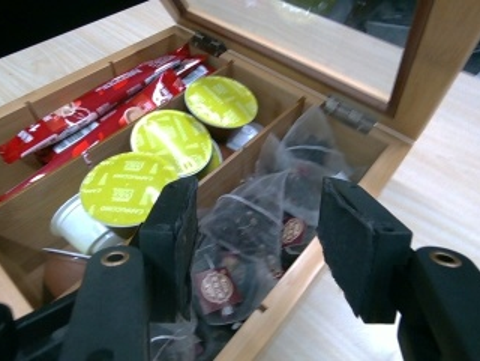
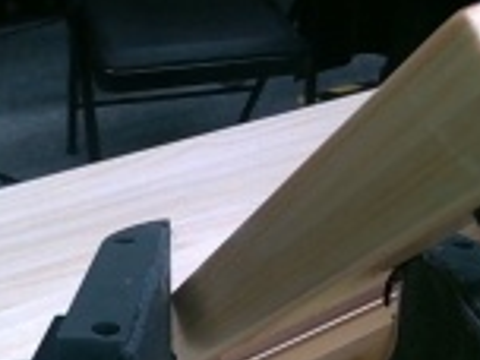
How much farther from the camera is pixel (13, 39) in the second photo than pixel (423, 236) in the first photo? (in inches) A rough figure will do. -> 77
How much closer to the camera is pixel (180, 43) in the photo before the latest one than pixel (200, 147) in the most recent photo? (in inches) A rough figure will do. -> 10
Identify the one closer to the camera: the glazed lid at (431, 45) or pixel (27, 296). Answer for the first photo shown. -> glazed lid at (431, 45)
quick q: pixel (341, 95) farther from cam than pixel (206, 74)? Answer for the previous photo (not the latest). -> no
